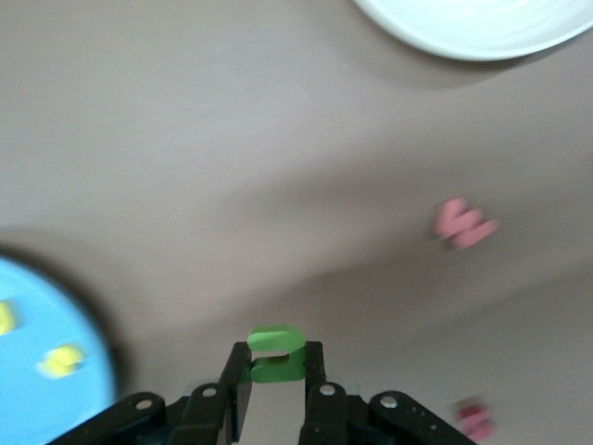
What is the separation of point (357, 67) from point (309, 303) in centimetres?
16.1

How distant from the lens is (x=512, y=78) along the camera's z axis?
0.221 metres

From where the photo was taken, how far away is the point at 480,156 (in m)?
0.232

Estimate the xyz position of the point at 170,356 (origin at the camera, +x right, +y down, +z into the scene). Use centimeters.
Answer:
(-9.7, 9.9, 27.1)

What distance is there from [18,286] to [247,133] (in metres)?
0.196

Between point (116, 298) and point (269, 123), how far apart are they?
16.8 centimetres

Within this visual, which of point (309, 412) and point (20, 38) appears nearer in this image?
point (309, 412)

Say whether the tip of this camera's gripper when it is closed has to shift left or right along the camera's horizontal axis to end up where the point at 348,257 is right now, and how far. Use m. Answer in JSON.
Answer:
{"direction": "right", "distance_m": 0.045}

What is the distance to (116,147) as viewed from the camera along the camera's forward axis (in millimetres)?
237

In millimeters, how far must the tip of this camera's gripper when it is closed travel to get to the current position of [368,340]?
120

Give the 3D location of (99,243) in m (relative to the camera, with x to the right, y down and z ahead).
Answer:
(-0.141, 0.012, 0.252)

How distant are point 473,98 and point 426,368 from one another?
0.193m

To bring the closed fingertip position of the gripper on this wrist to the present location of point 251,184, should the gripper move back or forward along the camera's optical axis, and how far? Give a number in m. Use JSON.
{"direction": "forward", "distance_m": 0.076}

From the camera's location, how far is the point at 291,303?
0.260m

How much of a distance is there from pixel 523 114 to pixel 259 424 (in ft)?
0.960

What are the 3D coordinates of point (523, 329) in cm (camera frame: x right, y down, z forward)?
(16.3, 7.5, 26.0)

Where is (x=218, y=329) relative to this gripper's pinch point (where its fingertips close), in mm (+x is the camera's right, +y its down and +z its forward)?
(-50, 14, 101)

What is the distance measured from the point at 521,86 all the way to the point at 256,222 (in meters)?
0.189

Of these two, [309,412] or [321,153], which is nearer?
[309,412]

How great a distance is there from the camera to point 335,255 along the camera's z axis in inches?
9.86

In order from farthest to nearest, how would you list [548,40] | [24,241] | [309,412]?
[24,241]
[548,40]
[309,412]

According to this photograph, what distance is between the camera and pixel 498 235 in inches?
9.61

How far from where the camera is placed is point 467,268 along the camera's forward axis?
0.250 m

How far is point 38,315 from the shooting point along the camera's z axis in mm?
257

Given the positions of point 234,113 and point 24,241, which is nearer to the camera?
point 234,113

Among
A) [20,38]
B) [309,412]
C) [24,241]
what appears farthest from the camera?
[24,241]

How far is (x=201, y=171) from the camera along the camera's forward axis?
23.9 centimetres
